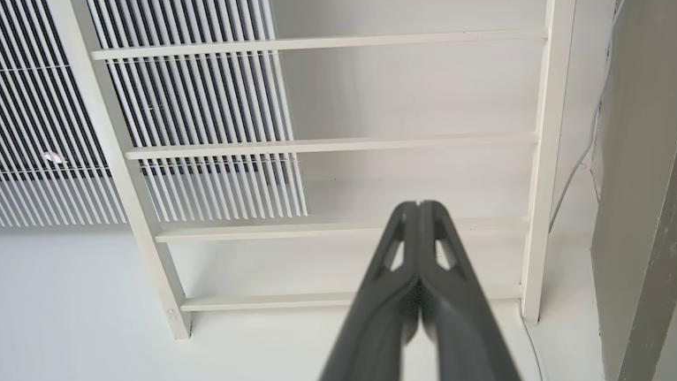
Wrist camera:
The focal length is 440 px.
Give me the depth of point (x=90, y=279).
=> 1.208 metres
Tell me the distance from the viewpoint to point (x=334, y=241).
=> 1.121 metres
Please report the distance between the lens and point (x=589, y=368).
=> 0.938 metres
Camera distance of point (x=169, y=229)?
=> 1.026 metres
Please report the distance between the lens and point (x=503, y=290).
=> 0.983 metres
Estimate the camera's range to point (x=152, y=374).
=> 1.106 metres
